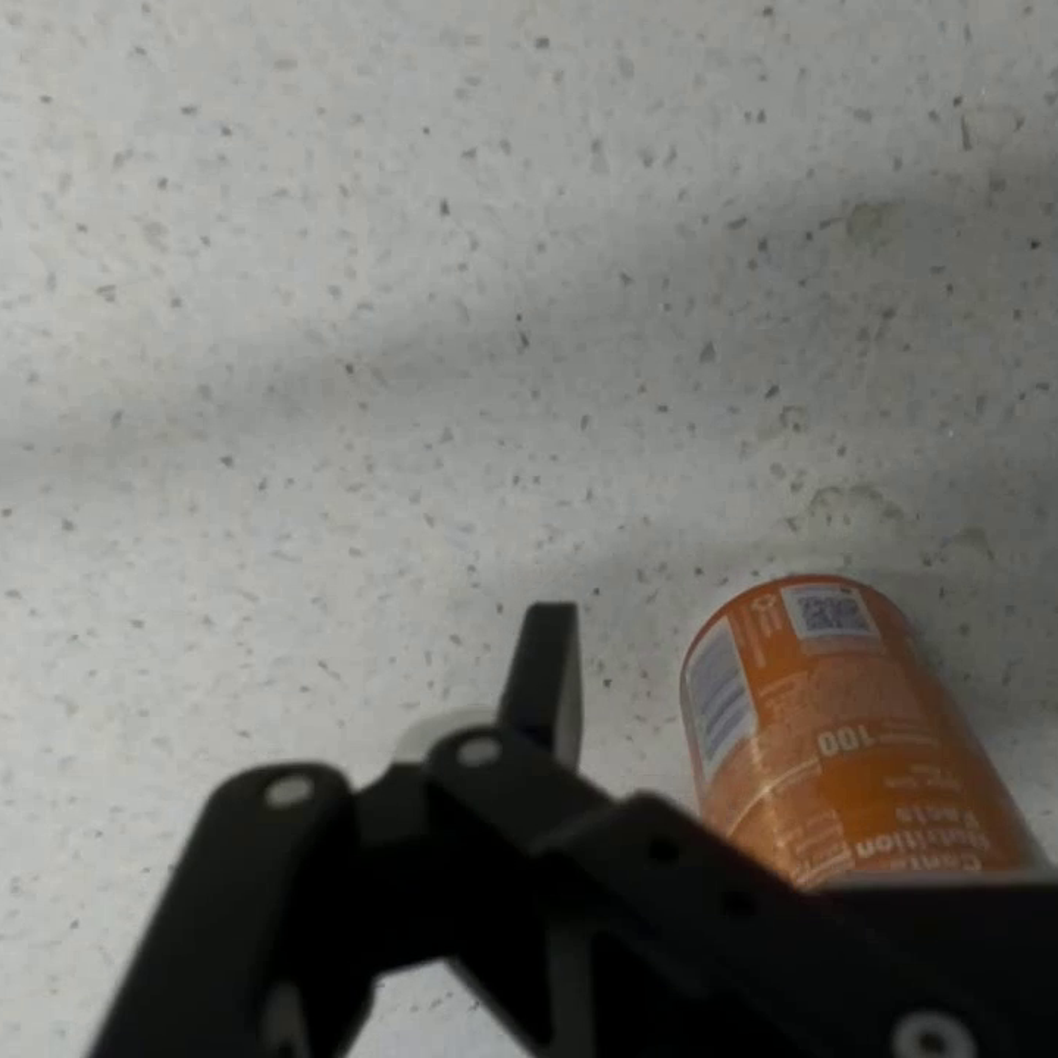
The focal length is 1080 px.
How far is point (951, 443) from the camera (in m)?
0.225
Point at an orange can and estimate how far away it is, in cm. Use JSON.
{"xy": [848, 783], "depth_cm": 16.5}
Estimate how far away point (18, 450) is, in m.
0.204
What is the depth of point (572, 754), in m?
0.141
